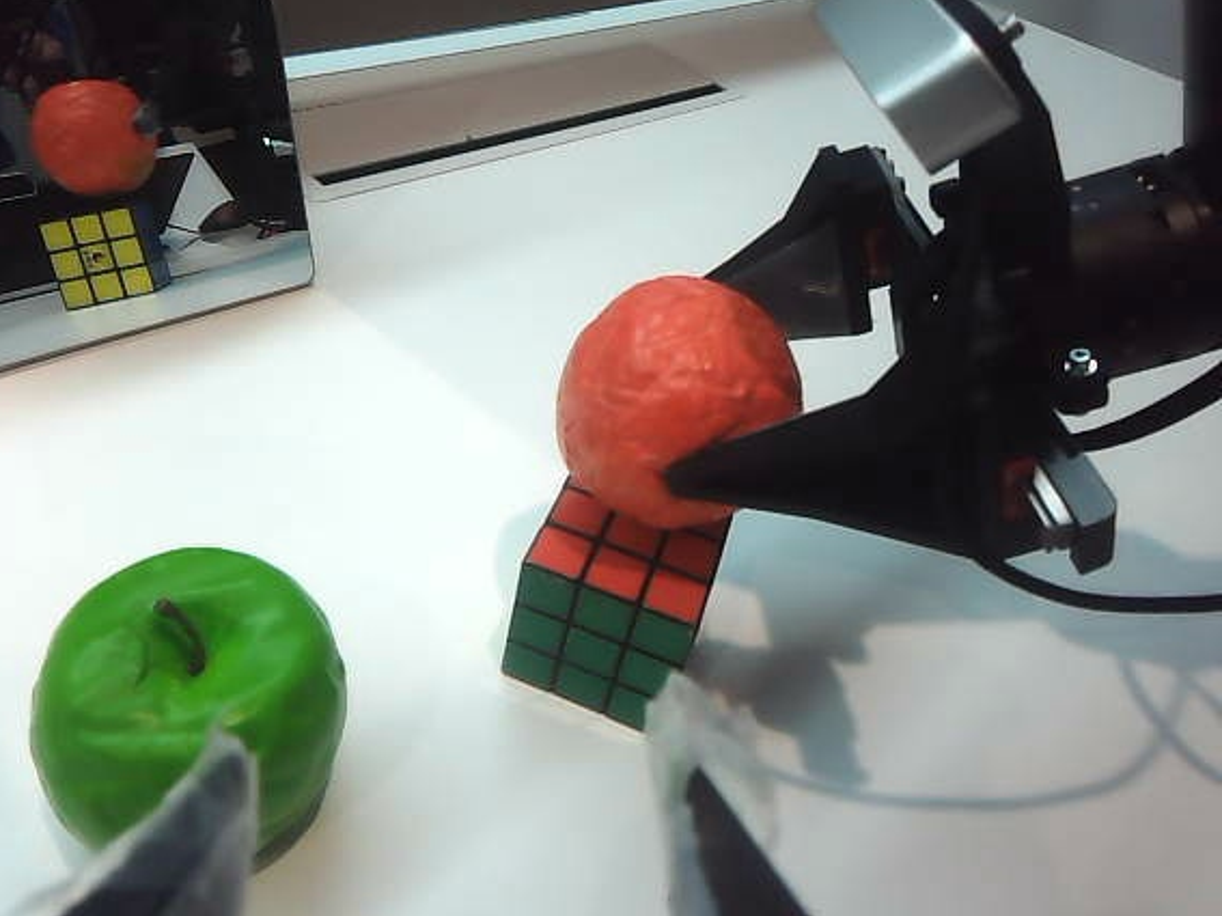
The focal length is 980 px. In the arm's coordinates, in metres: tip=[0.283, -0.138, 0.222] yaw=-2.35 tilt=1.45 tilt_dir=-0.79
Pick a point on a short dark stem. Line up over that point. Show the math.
Short dark stem: at (167, 606)
Where the gripper would land: below the picture
Gap right in the picture ≈ -0.078 m
Gap up in the picture ≈ 0.111 m
Picture right, in the arm's axes = (cos(yaw), sin(yaw)) = (cos(-2.35), sin(-2.35)) = (-0.703, -0.711)
Picture up, in the arm's axes = (-sin(yaw), cos(yaw)) = (0.711, -0.703)
Move = gap right × picture right + gap up × picture up = -0.078 × (-0.703, -0.711) + 0.111 × (0.711, -0.703) = (0.134, -0.023) m
New position = tip + move = (0.283, -0.138) + (0.134, -0.023) = (0.417, -0.161) m
Distance to move = √(0.134² + (-0.023)²) = 0.136 m
Lined up already (within 0.02 m)? 0.136 ≥ 0.02, so no
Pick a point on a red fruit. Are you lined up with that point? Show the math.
Red fruit: at (684, 367)
Where the gripper would land: below the picture
Gap right in the picture ≈ 0.048 m
Gap up in the picture ≈ 0.163 m
Picture right, in the arm's axes = (cos(yaw), sin(yaw)) = (cos(-2.35), sin(-2.35)) = (-0.703, -0.711)
Picture up, in the arm's axes = (-sin(yaw), cos(yaw)) = (0.711, -0.703)
Move = gap right × picture right + gap up × picture up = 0.048 × (-0.703, -0.711) + 0.163 × (0.711, -0.703) = (0.082, -0.149) m
New position = tip + move = (0.283, -0.138) + (0.082, -0.149) = (0.365, -0.287) m
Distance to move = √(0.082² + (-0.149)²) = 0.170 m
Lined up (within 0.02 m)? 0.170 ≥ 0.02, so no
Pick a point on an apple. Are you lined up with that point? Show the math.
Apple: at (199, 639)
Where the gripper would land: below the picture
Gap right in the picture ≈ -0.072 m
Gap up in the picture ≈ 0.111 m
Picture right, in the arm's axes = (cos(yaw), sin(yaw)) = (cos(-2.35), sin(-2.35)) = (-0.703, -0.711)
Picture up, in the arm's axes = (-sin(yaw), cos(yaw)) = (0.711, -0.703)
Move = gap right × picture right + gap up × picture up = -0.072 × (-0.703, -0.711) + 0.111 × (0.711, -0.703) = (0.130, -0.027) m
New position = tip + move = (0.283, -0.138) + (0.130, -0.027) = (0.413, -0.165) m
Distance to move = √(0.130² + (-0.027)²) = 0.133 m
Lined up (within 0.02 m)? 0.133 ≥ 0.02, so no
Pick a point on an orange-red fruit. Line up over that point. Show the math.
Orange-red fruit: at (89, 147)
Where the gripper would land: below the picture
Gap right in the picture ≈ -0.178 m
Gap up in the picture ≈ 0.333 m
Picture right, in the arm's axes = (cos(yaw), sin(yaw)) = (cos(-2.35), sin(-2.35)) = (-0.703, -0.711)
Picture up, in the arm's axes = (-sin(yaw), cos(yaw)) = (0.711, -0.703)
Move = gap right × picture right + gap up × picture up = -0.178 × (-0.703, -0.711) + 0.333 × (0.711, -0.703) = (0.362, -0.108) m
New position = tip + move = (0.283, -0.138) + (0.362, -0.108) = (0.645, -0.246) m
Distance to move = √(0.362² + (-0.108)²) = 0.378 m
Lined up already (within 0.02 m)? 0.378 ≥ 0.02, so no
